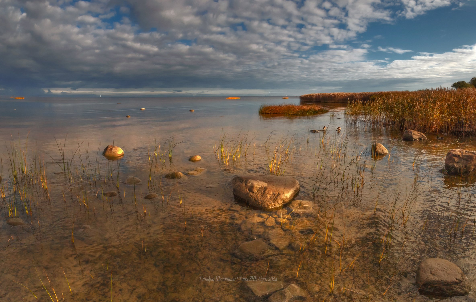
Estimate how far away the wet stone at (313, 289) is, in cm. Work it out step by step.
Edge pixels: (306, 287), (321, 287)
Real span ≈ 19.9 cm
Apparent span = 321 - 306 = 15 px
Focal length ≈ 240 px
Depth = focal length · real span / apparent span = 240 · 19.9 / 15 = 318.4 cm
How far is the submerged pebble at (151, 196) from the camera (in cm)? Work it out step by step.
Edge pixels: (143, 198), (156, 193)
Real span ≈ 33.0 cm
Apparent span = √((156 - 143)² + (198 - 193)²) = 14 px
Depth = focal length · real span / apparent span = 240 · 33.0 / 14 = 565.7 cm
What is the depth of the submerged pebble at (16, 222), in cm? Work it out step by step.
Edge pixels: (6, 223), (23, 220)
Real span ≈ 31.8 cm
Apparent span = √((23 - 6)² + (223 - 220)²) = 17 px
Depth = focal length · real span / apparent span = 240 · 31.8 / 17 = 448.9 cm
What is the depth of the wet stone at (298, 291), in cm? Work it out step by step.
Edge pixels: (287, 286), (306, 297)
Real span ≈ 27.9 cm
Apparent span = √((306 - 287)² + (297 - 286)²) = 22 px
Depth = focal length · real span / apparent span = 240 · 27.9 / 22 = 304.4 cm
